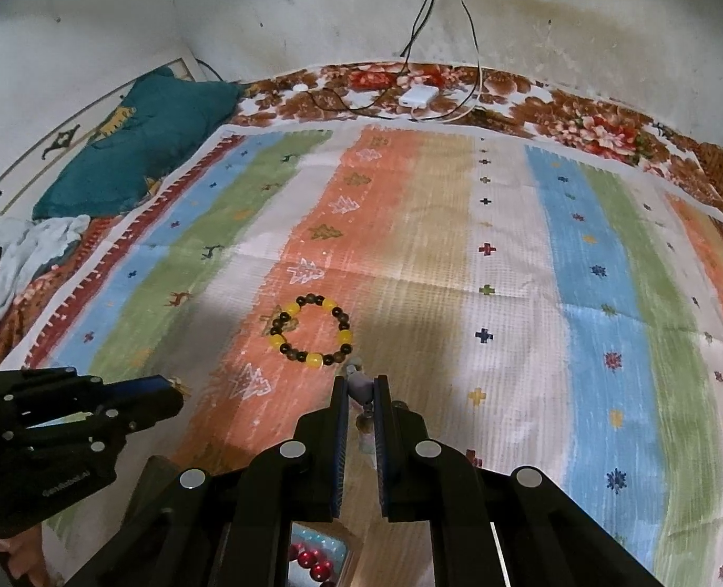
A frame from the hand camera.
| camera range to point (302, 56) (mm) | 838 |
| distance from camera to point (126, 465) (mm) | 206 |
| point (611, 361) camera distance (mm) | 239 |
